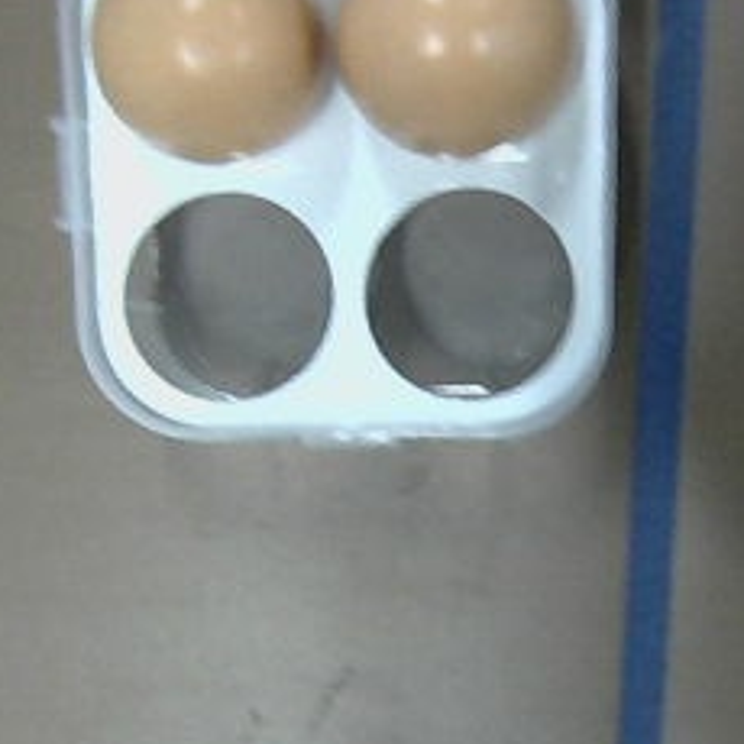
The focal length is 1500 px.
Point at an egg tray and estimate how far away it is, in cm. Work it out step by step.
Location: (457, 266)
Opposite edges: (63, 158), (612, 158)
Size in pixels = 612 - 63 = 549 px
Real size ≈ 10.3 cm
Depth = focal length * real size / size in pixels = 1500 * 10.3 / 549 = 28.1 cm
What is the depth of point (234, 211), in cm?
29.9
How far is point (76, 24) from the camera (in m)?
0.279
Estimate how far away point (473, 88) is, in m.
0.248
